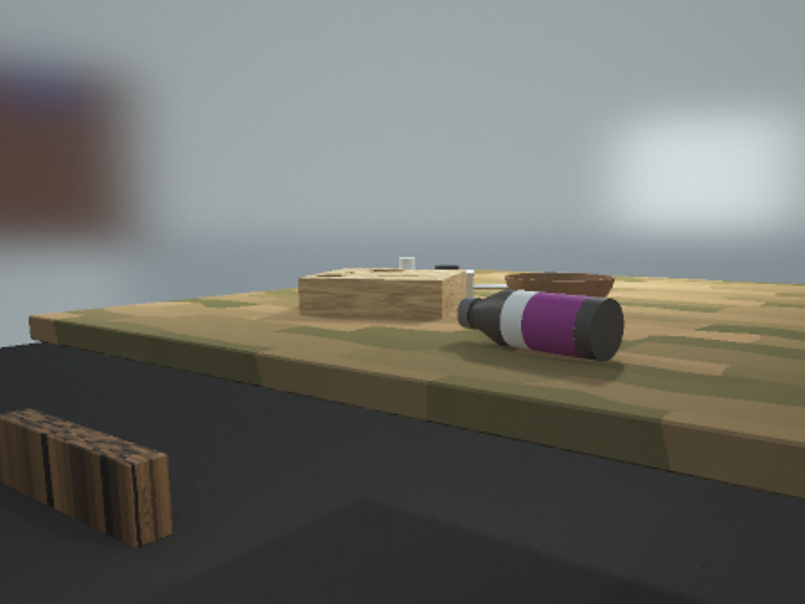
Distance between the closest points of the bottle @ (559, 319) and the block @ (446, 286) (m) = 0.130
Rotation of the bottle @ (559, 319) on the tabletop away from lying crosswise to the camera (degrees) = 48
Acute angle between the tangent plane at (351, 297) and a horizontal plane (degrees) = 90
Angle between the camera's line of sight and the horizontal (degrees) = 7
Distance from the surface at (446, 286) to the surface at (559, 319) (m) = 0.276
